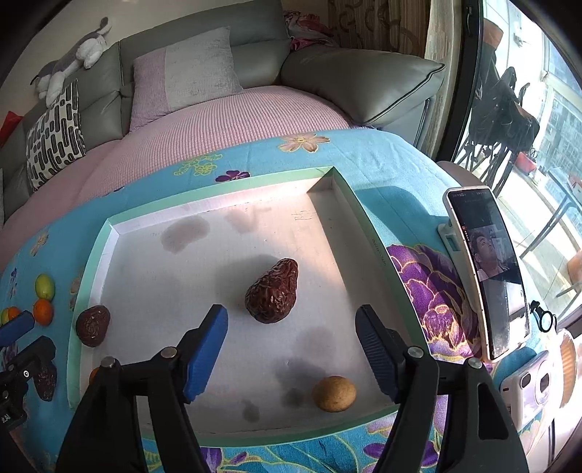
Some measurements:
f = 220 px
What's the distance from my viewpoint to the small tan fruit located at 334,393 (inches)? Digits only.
4.5
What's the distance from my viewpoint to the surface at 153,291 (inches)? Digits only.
7.2
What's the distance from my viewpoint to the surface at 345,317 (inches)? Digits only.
6.4
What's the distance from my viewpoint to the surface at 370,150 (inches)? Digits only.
12.2
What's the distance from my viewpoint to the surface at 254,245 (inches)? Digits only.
8.3
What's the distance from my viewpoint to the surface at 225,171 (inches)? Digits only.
11.7
